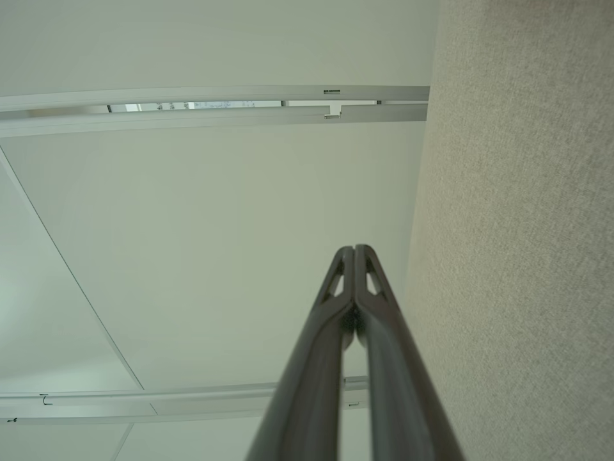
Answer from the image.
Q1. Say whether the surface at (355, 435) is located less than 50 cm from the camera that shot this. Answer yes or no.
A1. no

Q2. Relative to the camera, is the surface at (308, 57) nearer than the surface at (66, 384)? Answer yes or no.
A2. yes

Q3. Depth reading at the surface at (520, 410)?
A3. Approximately 20.5 cm.

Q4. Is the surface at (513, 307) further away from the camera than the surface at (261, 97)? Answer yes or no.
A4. no

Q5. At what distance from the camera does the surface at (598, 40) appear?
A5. Roughly 12.6 cm.

